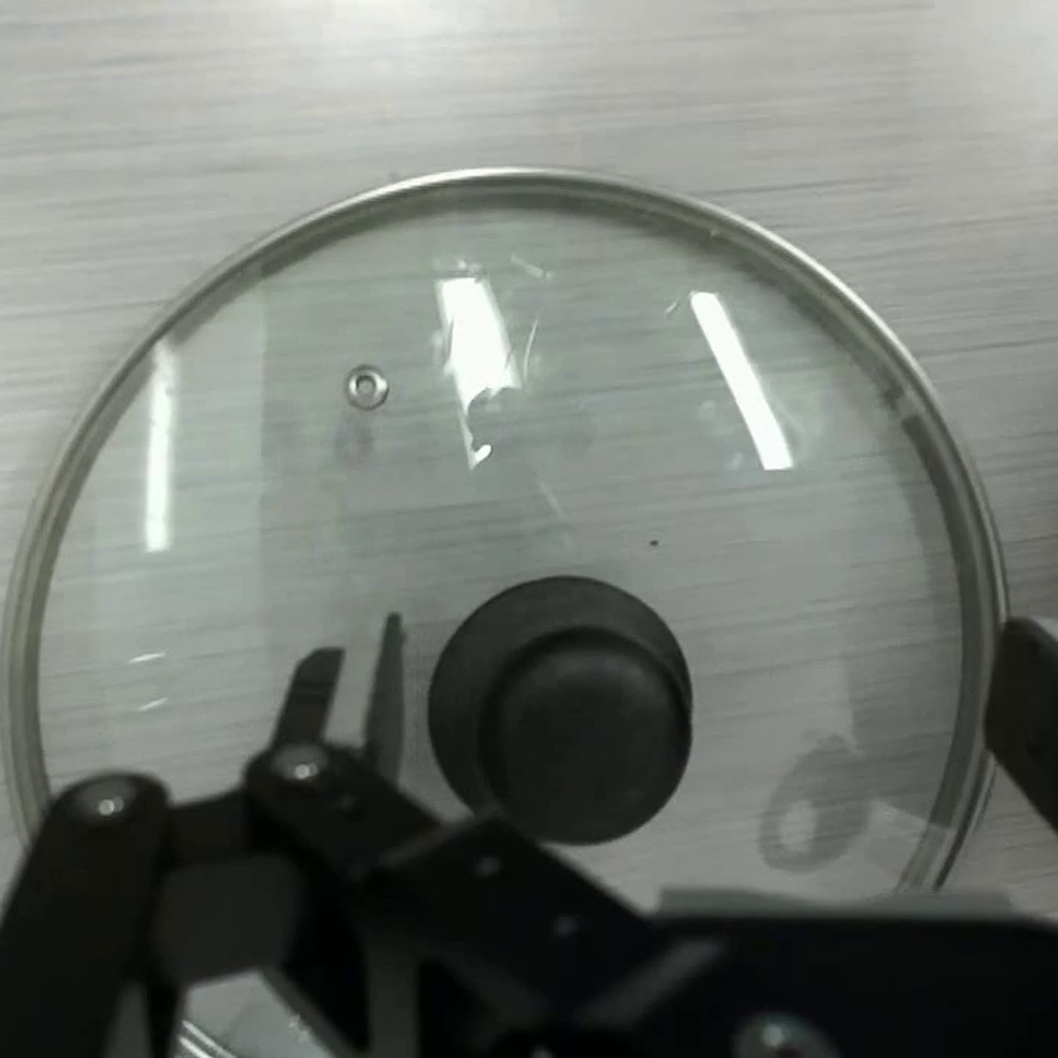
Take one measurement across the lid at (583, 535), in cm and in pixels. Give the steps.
True size ≈ 24.0 cm
Opposite edges: (58, 466), (1001, 590)
Apparent size = √((1001 - 58)² + (590 - 466)²) = 951 px
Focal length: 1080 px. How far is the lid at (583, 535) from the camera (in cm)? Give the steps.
Distance = focal length × true size / apparent size = 1080 × 24.0 / 951 = 27.3 cm
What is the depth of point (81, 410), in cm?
25.2
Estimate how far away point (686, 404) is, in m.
0.27
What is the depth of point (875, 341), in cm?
27.1
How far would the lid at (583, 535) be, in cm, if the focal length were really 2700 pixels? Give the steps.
Distance = focal length × true size / apparent size = 2700 × 24.0 / 951 = 68.1 cm
